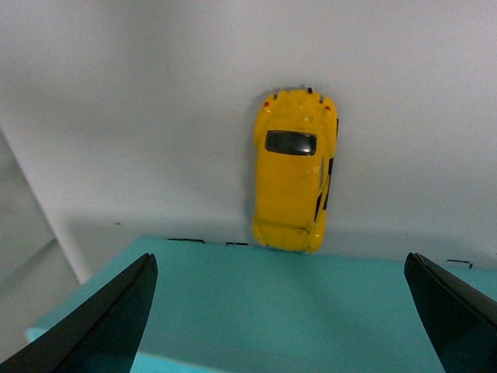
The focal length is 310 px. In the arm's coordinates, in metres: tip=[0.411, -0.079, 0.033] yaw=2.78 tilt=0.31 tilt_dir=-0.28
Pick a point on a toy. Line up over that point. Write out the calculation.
Toy: pixel (295, 166)
Where the gripper would land: (306, 167)
Error right in the picture: about -0.006 m
Error up in the picture: about 0.000 m
Picture right, in the arm's axes = (cos(yaw), sin(yaw)) = (cos(2.78), sin(2.78)) = (-0.935, 0.354)
Picture up, in the arm's axes = (-sin(yaw), cos(yaw)) = (-0.354, -0.935)
Move = error right * picture right + error up * picture up = -0.006 * (-0.935, 0.354) + 0.000 * (-0.354, -0.935) = (0.006, -0.002) m
Target = tip + move = (0.411, -0.079) + (0.006, -0.002) = (0.417, -0.081) m
Length of the move = sqrt(0.006^2 + (-0.002)^2) = 0.006 m
Lined up to begin with (within 0.02 m)? 0.006 < 0.02, so yes
